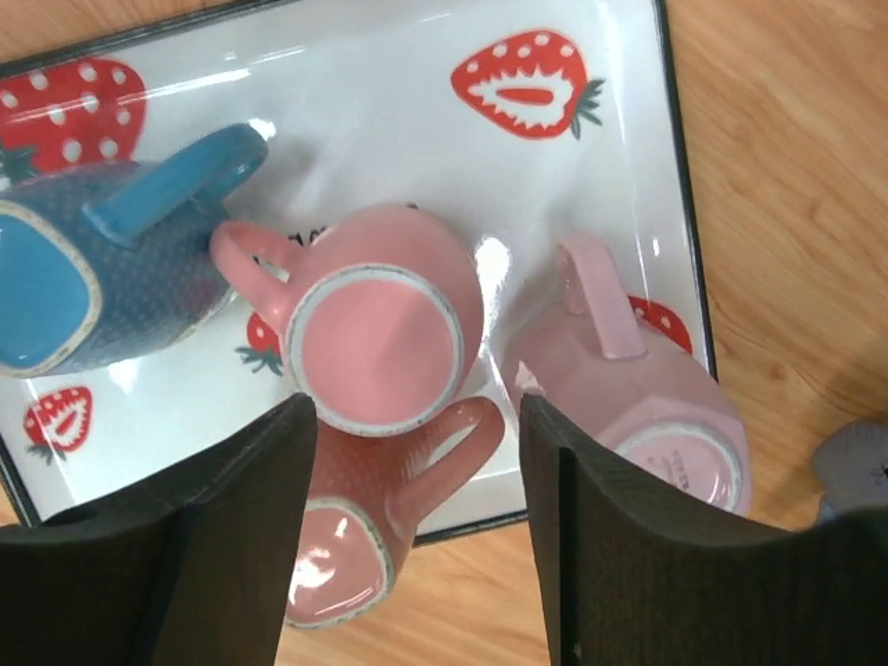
**Question:** Counting items across the picture from one side, which side, left or right, should you count from for the blue dotted mug at (67, 276) to be counted before the pale pink mug at (590, 357)?
**Answer:** left

**Question:** From the camera's view, which side of the blue dotted mug at (67, 276) faces away from the pale pink mug at (590, 357), right or left, so a sideways reach there won't hit the pale pink mug at (590, 357)?
**Answer:** left

